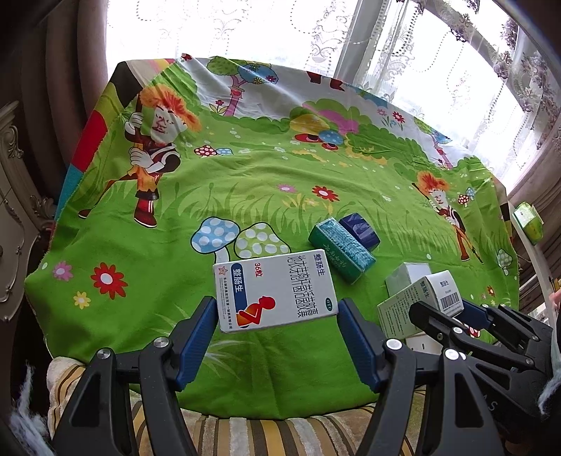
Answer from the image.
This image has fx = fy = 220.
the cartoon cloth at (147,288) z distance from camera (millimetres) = 157
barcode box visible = yes
